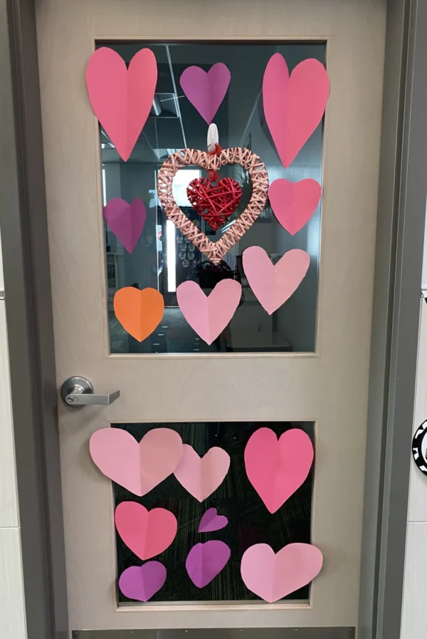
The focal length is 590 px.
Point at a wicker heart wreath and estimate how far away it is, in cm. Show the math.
Location: (213, 166)
Edges: (210, 153), (218, 263)
Apparent size = sqrt((218 - 210)^2 + (263 - 153)^2) = 110 px
Actual size: about 30.7 cm
Distance from the camera = focal length * actual size / apparent size = 590 * 30.7 / 110 = 164.7 cm
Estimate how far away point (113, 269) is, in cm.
167.4
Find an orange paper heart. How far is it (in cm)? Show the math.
Location: (139, 310)
Edges: (124, 286), (151, 332)
Apparent size = sqrt((151 - 124)^2 + (332 - 286)^2) = 53 px
Actual size: about 15.2 cm
Distance from the camera = focal length * actual size / apparent size = 590 * 15.2 / 53 = 169.2 cm
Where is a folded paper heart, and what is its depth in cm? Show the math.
Location: (136, 456)
Edges: (90, 454), (180, 459)
Apparent size = sqrt((180 - 90)^2 + (459 - 454)^2) = 90 px
Actual size: about 26.3 cm
Distance from the camera = focal length * actual size / apparent size = 590 * 26.3 / 90 = 172.4 cm
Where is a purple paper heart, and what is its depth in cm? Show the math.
Location: (206, 88)
Edges: (203, 119), (211, 66)
Apparent size = sqrt((211 - 203)^2 + (119 - 66)^2) = 54 px
Actual size: about 14.6 cm
Distance from the camera = focal length * actual size / apparent size = 590 * 14.6 / 54 = 159.5 cm
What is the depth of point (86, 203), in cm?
164.1
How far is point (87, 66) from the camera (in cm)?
158.8
